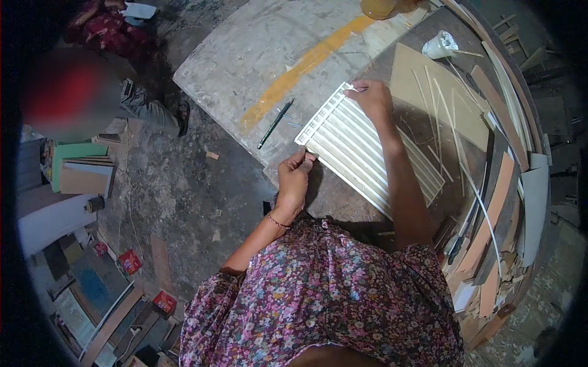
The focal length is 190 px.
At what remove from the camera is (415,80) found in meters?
0.329

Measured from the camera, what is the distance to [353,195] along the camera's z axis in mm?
393

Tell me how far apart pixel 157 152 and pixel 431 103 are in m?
1.882

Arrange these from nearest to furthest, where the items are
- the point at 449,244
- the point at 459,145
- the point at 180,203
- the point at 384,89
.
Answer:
1. the point at 384,89
2. the point at 459,145
3. the point at 449,244
4. the point at 180,203

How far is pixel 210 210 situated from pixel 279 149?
117.5 cm

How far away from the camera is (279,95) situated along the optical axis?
40.7cm

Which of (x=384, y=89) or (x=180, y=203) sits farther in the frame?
(x=180, y=203)

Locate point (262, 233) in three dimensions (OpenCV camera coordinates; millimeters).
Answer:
(-71, 74, 305)

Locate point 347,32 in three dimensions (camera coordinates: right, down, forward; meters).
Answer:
(0.117, -0.426, 0.368)

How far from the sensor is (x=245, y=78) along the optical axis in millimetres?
398

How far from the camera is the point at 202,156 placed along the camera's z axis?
1.291m

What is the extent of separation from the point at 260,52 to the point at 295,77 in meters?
0.125

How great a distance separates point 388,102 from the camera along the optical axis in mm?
279

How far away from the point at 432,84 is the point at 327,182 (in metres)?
0.366

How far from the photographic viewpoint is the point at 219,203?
1351 mm

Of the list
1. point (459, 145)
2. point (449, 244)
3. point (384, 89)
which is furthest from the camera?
point (449, 244)

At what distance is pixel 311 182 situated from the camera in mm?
386

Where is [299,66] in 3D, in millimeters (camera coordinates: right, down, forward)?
(-11, -303, 392)

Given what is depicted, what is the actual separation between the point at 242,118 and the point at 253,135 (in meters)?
0.054

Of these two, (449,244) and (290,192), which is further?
(449,244)

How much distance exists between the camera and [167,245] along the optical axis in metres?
1.492

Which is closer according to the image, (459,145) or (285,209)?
(285,209)

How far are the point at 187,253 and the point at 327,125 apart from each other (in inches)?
69.56
